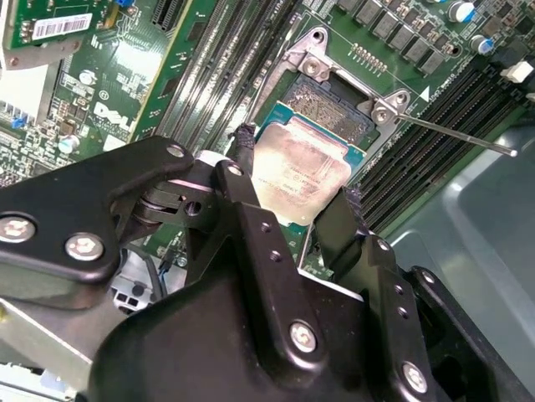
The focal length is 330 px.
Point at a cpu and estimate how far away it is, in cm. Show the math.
Pixel: (305, 160)
Endpoints: (255, 142), (334, 195)
Apparent size = sqrt((334 - 255)^2 + (195 - 142)^2) = 95 px
True size: about 4.2 cm
Distance from the camera = focal length * true size / apparent size = 330 * 4.2 / 95 = 14.6 cm
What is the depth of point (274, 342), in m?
0.058
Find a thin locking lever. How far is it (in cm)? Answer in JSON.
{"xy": [456, 135], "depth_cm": 13.7}
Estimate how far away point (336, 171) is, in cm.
14.2
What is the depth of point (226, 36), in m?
0.162
